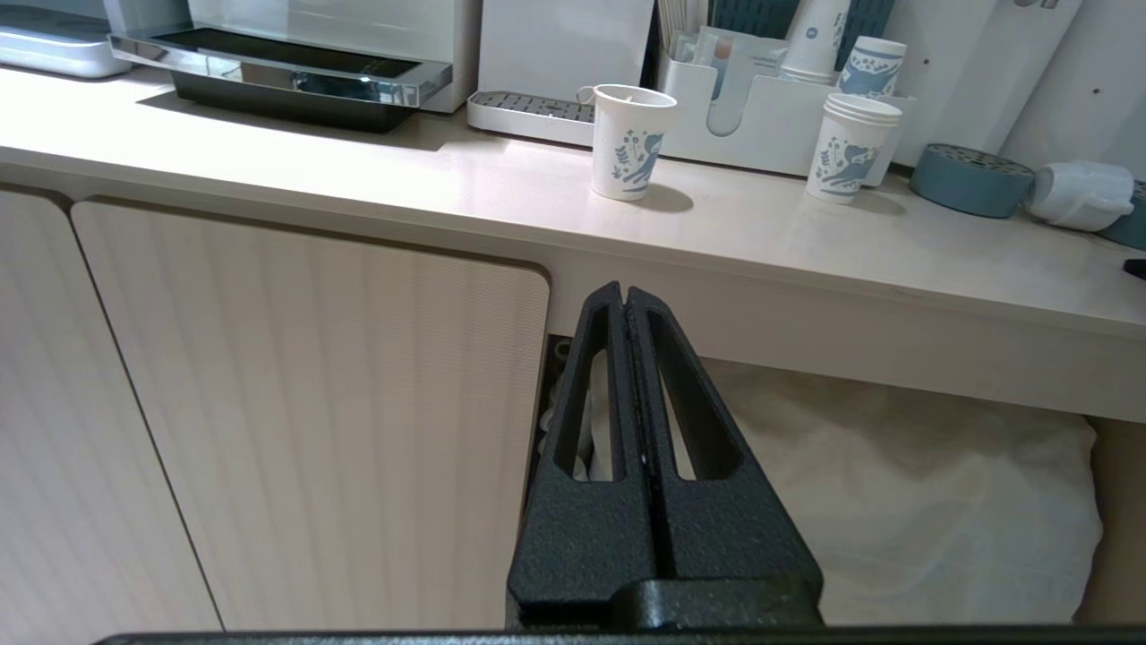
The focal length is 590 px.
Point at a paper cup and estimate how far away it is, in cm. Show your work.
Location: (869, 74)
Edges: (847, 60), (897, 75)
Apparent size = sqrt((897 - 847)^2 + (75 - 60)^2) = 52 px
True size ≈ 5.6 cm
Depth = focal length * true size / apparent size = 590 * 5.6 / 52 = 63.5 cm
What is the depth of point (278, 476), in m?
0.64
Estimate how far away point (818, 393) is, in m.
0.79
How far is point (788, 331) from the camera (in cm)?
51.3
